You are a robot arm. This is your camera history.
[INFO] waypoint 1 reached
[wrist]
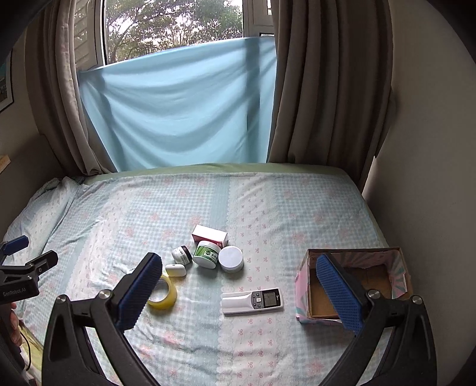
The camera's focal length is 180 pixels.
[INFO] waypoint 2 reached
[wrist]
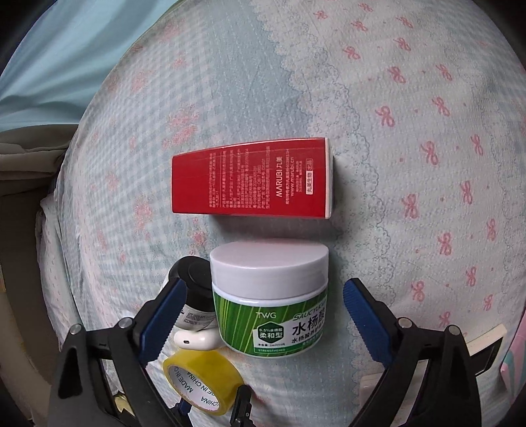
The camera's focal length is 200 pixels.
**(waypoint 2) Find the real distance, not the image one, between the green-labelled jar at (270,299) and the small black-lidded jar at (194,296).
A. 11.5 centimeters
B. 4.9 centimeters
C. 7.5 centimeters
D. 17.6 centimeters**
C

